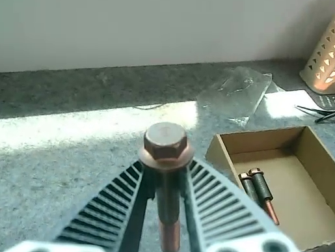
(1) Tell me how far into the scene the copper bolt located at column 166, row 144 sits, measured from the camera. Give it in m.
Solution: Approximately 0.109 m.
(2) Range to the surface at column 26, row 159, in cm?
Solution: Somewhere near 35.9 cm.
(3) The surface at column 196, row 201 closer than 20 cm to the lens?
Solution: Yes
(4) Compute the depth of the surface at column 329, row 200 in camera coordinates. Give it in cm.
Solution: 39.3 cm or so.
